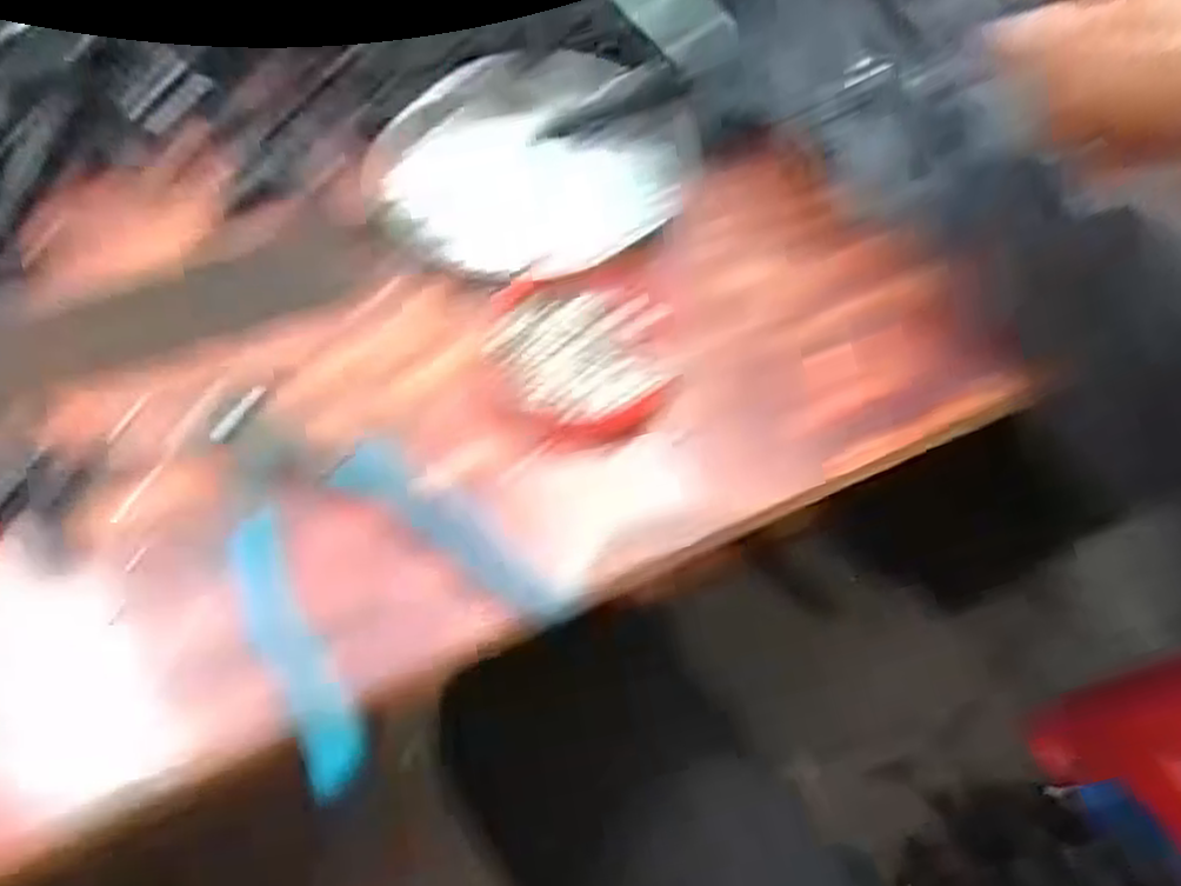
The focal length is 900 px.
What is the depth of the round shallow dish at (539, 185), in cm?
43.2
